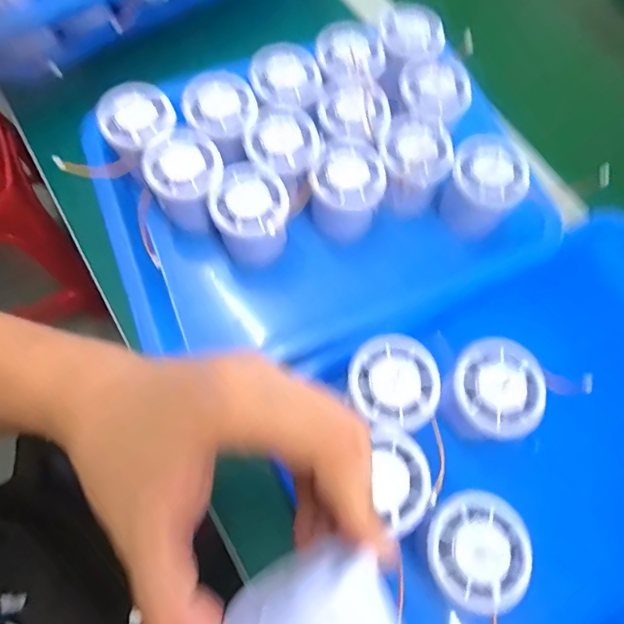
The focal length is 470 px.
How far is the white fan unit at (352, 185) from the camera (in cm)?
36.7
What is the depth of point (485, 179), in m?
0.345
